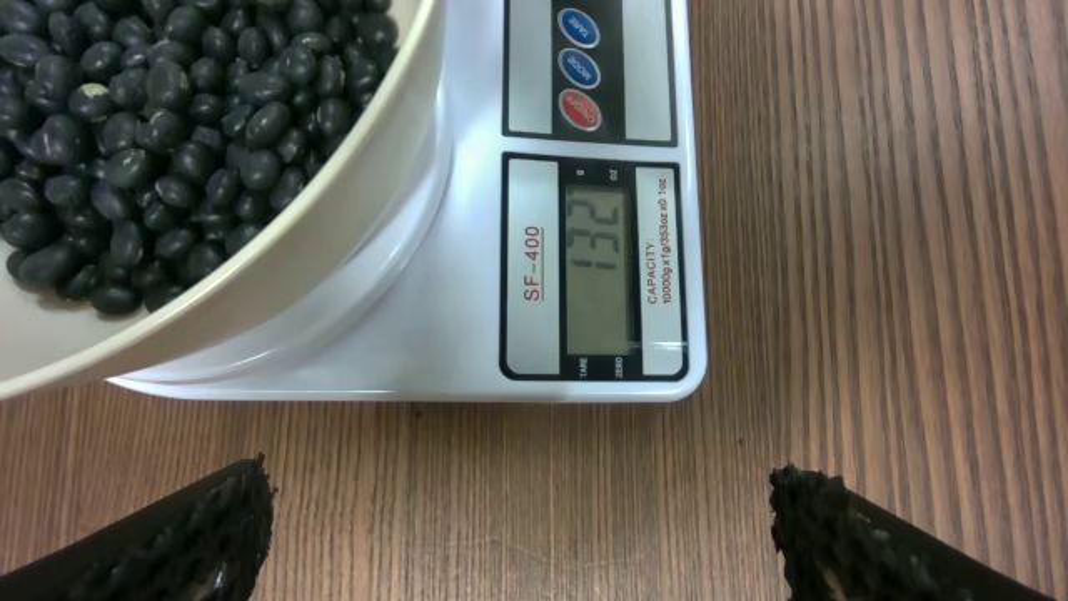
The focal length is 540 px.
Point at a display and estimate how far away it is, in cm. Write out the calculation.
Pixel: (594, 206)
Edge pixels: (597, 187), (597, 354)
Size in pixels = 354 - 187 = 167 px
Real size ≈ 5.1 cm
Depth = focal length · real size / size in pixels = 540 · 5.1 / 167 = 16.5 cm
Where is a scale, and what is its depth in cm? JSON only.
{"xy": [518, 294], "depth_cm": 15.6}
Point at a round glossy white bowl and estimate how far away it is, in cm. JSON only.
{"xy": [276, 277], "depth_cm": 8.2}
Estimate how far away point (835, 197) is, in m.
0.187
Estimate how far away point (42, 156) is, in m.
0.125
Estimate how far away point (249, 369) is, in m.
0.143
